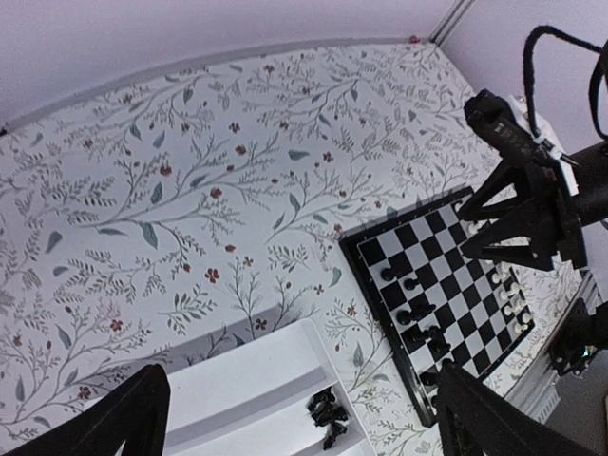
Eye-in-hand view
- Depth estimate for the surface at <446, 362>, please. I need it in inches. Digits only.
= 14.9
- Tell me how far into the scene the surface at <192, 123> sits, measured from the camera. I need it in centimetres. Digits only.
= 42.7
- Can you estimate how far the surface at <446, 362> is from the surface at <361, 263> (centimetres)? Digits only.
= 18.1
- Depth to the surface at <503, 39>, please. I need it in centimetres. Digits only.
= 59.3
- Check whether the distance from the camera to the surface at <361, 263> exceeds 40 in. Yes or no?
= No.
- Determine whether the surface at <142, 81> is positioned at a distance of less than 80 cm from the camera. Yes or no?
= Yes.
